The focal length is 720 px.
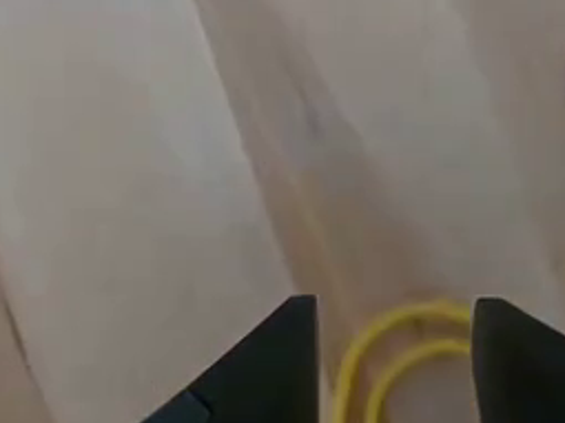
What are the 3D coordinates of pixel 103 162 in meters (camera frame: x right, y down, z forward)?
(-0.031, -0.009, 0.128)

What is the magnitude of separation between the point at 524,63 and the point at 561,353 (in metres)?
0.07

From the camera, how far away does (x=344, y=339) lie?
0.420 feet

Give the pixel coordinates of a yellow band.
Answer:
[382, 397]

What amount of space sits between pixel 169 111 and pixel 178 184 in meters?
0.01

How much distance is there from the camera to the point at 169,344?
0.13 metres

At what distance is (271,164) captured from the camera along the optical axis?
0.425 feet

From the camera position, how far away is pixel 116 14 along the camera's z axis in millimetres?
130

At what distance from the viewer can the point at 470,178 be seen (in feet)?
0.43

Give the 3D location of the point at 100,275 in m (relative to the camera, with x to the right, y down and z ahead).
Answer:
(-0.031, 0.011, 0.126)

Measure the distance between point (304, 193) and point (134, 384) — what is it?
1.74 inches

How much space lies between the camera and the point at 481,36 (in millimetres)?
134

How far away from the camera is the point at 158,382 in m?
0.12

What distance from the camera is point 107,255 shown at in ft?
0.41

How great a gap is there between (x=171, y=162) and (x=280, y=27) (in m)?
0.03
